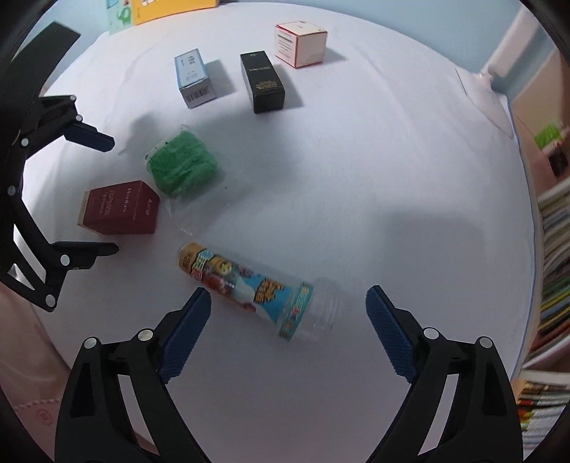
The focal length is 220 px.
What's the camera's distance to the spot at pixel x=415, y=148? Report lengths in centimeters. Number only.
16.4

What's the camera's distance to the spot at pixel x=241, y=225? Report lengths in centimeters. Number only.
14.3

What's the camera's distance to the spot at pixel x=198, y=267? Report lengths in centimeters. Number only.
11.6

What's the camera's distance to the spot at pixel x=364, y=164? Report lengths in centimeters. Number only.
15.7

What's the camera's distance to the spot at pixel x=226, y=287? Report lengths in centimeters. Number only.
11.2

